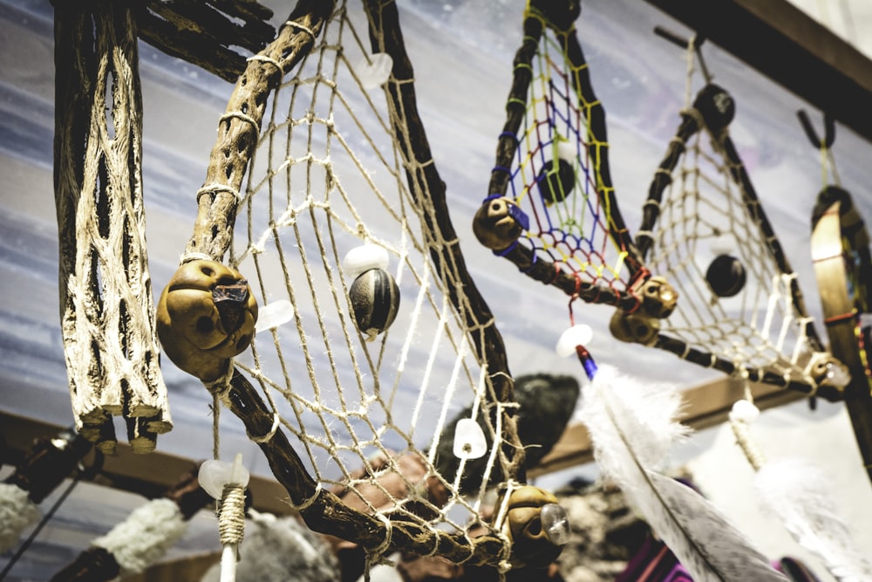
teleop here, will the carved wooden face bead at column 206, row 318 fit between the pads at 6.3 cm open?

Yes.

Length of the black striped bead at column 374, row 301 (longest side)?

Approx. 2.6 cm.

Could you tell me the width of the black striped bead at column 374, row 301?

Approx. 1.8 cm.

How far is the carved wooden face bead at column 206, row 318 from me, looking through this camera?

Approx. 37.4 cm.

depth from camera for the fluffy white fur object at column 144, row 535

Approx. 56.2 cm.

